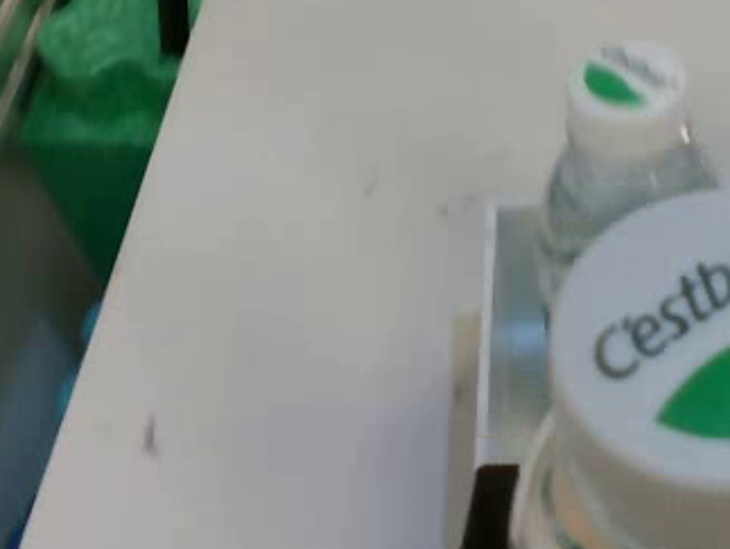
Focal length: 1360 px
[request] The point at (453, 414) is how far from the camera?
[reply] 52.8 cm
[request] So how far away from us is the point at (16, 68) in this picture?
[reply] 78.6 cm
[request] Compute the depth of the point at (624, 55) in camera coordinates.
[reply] 36.1 cm
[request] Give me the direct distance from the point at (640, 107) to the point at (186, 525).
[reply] 26.1 cm
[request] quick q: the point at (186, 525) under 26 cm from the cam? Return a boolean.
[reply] False
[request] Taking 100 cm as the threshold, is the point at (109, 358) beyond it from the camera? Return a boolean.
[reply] False
